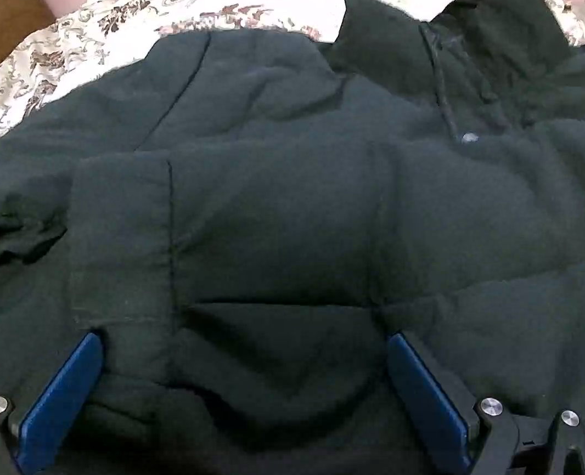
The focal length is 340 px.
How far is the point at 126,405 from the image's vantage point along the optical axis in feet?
0.294

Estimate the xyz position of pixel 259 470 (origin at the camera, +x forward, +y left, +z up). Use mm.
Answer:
(83, 7, -69)

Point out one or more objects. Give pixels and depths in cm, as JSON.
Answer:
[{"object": "large black padded jacket", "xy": [293, 196], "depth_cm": 12.4}, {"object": "floral bedspread", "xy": [128, 4], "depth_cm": 57.6}]

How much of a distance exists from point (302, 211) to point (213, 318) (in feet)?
0.163

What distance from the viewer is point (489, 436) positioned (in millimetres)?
56

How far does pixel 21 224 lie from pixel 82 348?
0.081 m

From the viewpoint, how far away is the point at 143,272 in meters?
0.108

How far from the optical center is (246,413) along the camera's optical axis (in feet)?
0.314

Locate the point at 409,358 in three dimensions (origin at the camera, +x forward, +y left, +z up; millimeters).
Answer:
(94, -36, -36)

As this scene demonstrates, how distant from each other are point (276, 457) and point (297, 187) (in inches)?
3.68

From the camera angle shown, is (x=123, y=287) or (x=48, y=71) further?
(x=48, y=71)

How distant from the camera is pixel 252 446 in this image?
8.9cm

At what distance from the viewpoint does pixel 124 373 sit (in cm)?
9.6

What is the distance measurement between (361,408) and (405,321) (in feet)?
0.119

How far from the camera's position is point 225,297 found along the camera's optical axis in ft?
0.375

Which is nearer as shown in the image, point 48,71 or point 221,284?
point 221,284

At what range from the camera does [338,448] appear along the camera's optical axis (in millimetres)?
89

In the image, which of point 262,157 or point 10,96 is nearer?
point 262,157
